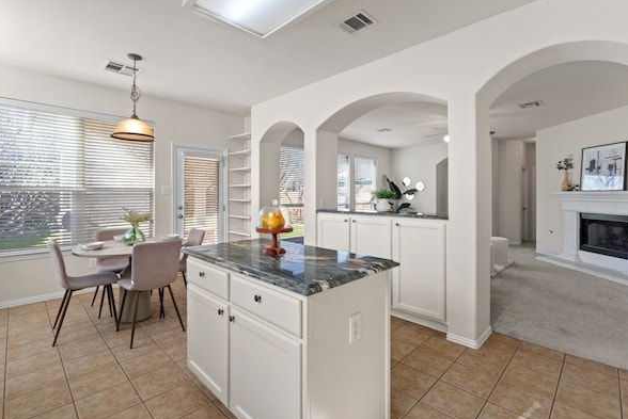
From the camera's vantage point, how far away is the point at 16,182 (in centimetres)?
369

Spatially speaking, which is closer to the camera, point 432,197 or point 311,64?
point 311,64

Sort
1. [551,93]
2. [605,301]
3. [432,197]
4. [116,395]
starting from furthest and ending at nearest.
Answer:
[432,197] → [551,93] → [605,301] → [116,395]

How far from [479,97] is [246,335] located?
8.20 ft

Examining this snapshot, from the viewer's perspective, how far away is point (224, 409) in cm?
188

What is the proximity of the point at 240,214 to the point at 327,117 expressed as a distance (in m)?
2.71

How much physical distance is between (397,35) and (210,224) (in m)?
4.04

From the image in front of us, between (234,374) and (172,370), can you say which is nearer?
(234,374)

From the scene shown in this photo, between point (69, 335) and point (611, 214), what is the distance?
764 cm

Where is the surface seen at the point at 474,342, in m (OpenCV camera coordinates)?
(1.32, 1.10, 2.59)

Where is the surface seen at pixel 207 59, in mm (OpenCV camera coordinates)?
(-1115, -1583, 3330)

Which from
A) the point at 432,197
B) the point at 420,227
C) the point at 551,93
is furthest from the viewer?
the point at 432,197

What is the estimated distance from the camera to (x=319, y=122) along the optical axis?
3.90m

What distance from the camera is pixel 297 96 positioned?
421 centimetres

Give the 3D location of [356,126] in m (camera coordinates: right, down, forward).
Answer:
(0.86, -1.69, 6.39)

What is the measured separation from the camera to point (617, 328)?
2.88 m

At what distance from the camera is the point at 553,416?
5.86 feet

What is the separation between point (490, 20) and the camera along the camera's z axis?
248 cm

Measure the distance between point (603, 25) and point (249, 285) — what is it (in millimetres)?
2723

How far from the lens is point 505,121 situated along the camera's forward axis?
5.84 meters

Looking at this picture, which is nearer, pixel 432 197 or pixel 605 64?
pixel 605 64

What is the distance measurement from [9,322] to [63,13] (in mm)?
2979

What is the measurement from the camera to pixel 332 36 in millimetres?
2832
